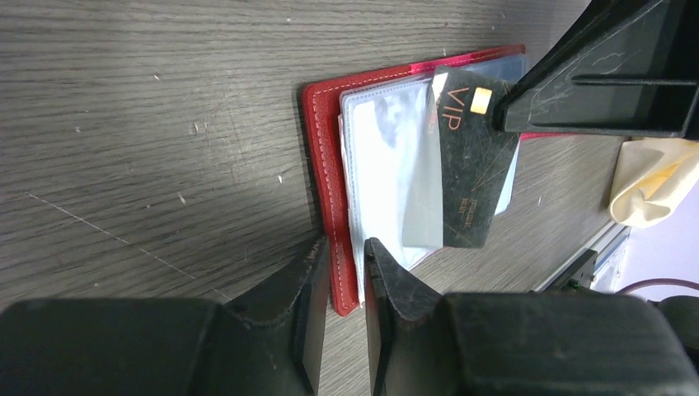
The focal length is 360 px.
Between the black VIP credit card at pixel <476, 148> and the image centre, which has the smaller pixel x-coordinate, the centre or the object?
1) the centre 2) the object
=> 1) the centre
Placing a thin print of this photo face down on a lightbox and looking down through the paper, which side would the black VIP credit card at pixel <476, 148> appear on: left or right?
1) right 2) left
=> 2) left
